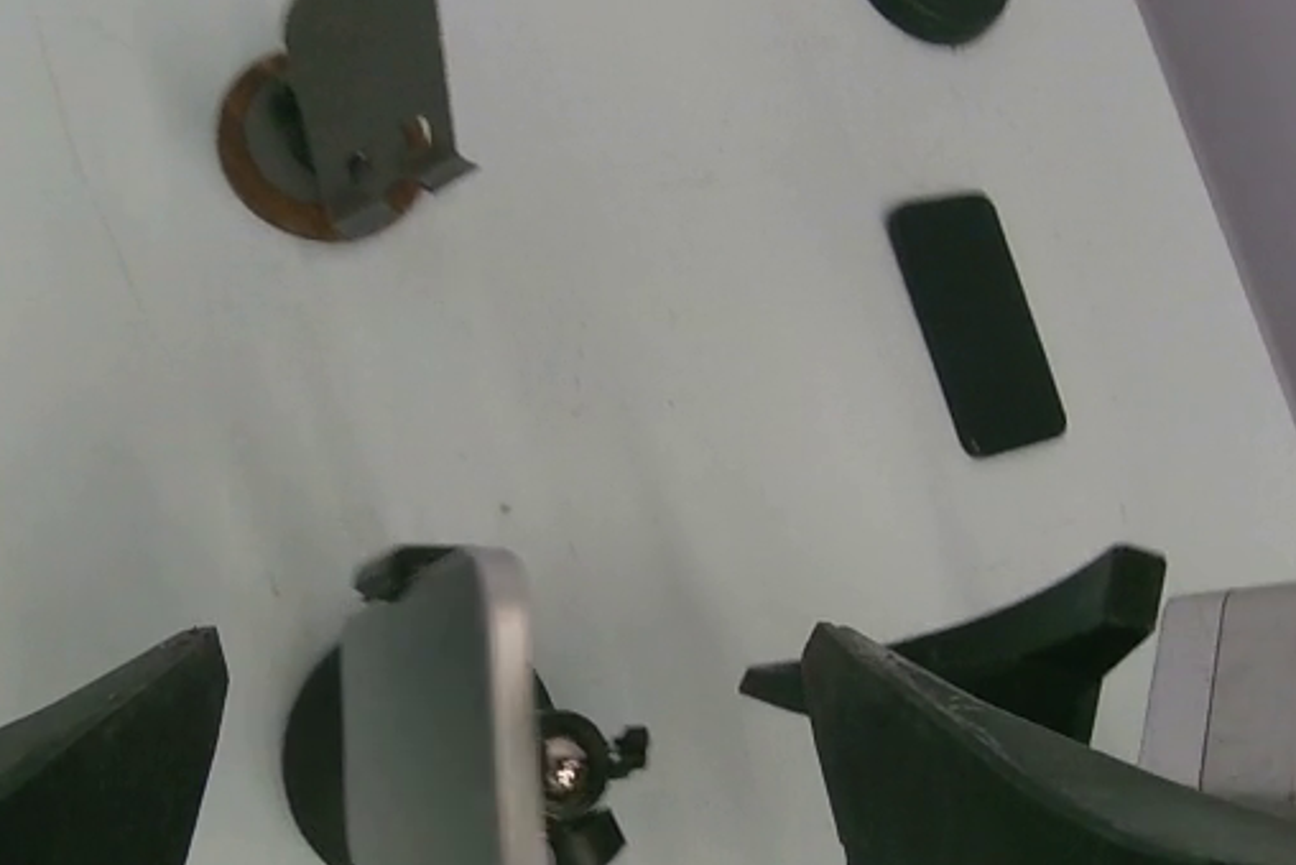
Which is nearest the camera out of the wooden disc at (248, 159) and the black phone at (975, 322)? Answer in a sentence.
Between the wooden disc at (248, 159) and the black phone at (975, 322), the one closer to the camera is the wooden disc.
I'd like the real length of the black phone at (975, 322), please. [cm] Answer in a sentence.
Measured end to end, the black phone at (975, 322) is approximately 14.5cm.
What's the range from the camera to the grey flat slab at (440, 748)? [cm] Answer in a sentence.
The camera sees the grey flat slab at (440, 748) at a depth of 19.7cm.
